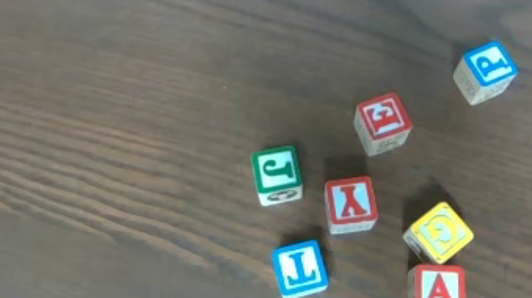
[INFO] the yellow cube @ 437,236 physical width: 3.5 cm.
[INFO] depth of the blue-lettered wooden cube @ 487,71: 36.0 cm.
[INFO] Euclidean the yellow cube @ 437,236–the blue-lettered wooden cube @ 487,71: 12.6 cm.
